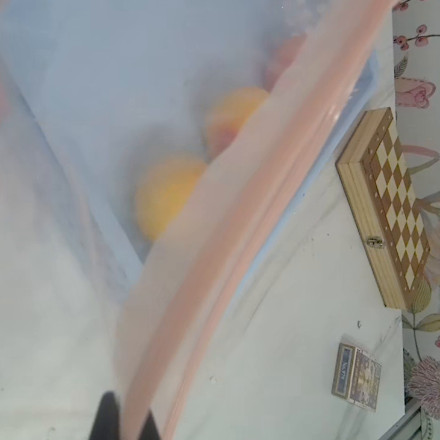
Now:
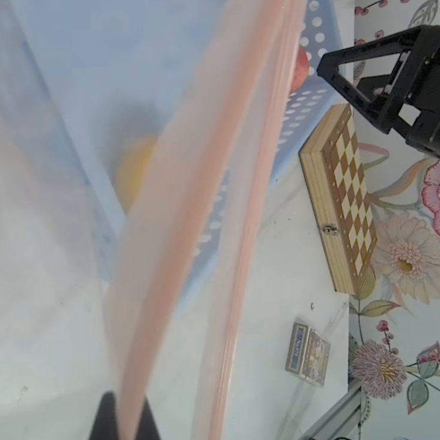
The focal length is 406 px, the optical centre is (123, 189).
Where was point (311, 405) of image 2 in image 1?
[363, 431]
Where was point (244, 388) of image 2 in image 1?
[286, 415]
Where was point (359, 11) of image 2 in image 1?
[397, 7]
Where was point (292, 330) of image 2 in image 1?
[337, 352]
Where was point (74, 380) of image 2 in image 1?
hidden
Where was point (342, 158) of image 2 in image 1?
[384, 165]
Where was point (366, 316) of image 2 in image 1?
[422, 330]
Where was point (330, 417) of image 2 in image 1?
out of view
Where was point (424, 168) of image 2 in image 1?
out of view
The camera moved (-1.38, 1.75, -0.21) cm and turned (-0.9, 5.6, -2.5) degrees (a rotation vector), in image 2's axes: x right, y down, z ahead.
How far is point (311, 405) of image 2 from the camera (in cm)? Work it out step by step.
In image 1: (363, 431)
Lens distortion: small, but non-square pixels can throw off triangulation
Depth by eye ≈ 57.2 cm
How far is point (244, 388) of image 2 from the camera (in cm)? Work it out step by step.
In image 1: (286, 415)
Lens distortion: small, but non-square pixels can throw off triangulation
Depth by eye ≈ 44.7 cm
